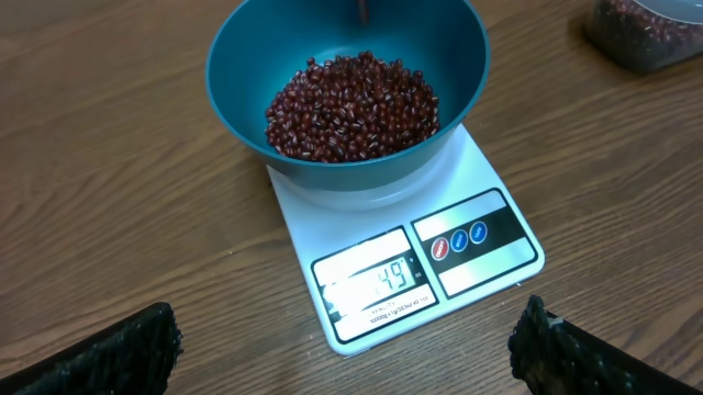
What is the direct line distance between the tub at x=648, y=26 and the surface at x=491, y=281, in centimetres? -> 23.5 cm
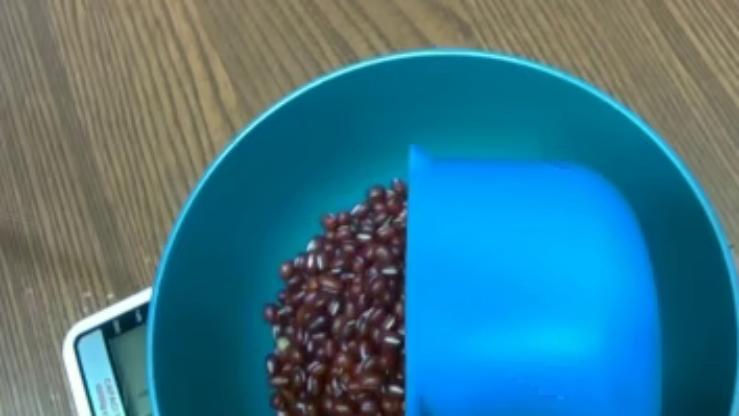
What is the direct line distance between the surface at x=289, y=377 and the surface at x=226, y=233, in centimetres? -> 5.4 cm
